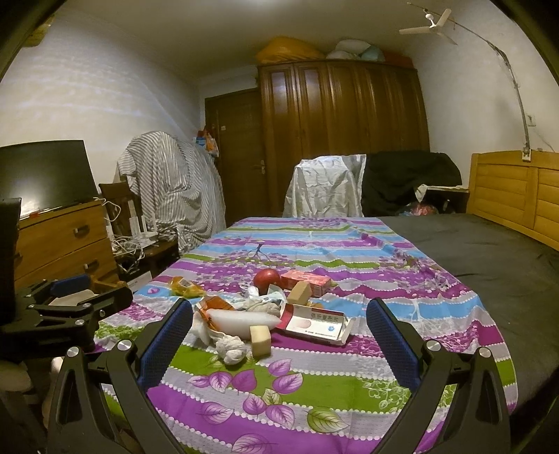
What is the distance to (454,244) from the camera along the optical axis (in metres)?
0.727

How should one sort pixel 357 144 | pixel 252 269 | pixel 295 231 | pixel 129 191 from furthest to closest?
pixel 357 144
pixel 129 191
pixel 295 231
pixel 252 269

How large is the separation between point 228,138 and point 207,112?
58.2 centimetres

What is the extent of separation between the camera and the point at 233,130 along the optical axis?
2662 mm

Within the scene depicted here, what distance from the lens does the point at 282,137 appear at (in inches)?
83.72

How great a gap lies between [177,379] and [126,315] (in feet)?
0.838

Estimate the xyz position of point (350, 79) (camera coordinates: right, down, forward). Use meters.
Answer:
(0.803, -1.806, 1.832)

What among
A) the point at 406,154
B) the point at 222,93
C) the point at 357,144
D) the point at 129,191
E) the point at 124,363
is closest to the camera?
the point at 124,363

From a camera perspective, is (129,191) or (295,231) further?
(129,191)

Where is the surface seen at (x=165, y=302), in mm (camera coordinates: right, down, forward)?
(-289, 160, 474)

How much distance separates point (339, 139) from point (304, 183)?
0.798 meters

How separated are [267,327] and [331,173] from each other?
1.601 metres

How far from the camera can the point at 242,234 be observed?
1098mm

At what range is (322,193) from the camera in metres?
1.717

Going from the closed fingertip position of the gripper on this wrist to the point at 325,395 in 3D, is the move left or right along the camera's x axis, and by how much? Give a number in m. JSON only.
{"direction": "right", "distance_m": 0.062}

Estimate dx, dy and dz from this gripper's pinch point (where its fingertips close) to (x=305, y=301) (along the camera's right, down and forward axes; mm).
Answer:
(52, 90, 291)

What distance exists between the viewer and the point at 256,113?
2.548 meters

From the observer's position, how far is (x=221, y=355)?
0.305 m

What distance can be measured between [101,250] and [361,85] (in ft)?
9.125

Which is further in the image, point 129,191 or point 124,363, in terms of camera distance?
point 129,191

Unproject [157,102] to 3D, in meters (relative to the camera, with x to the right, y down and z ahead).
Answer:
(-1.308, -1.463, 1.680)

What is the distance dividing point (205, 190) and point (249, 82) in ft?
5.818

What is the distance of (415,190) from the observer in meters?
1.477

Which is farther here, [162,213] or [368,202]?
[368,202]

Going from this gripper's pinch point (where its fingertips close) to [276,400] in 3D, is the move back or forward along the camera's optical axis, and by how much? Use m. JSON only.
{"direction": "forward", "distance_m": 0.100}

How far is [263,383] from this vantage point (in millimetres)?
262

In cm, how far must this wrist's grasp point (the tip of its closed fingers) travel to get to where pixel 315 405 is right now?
20.5
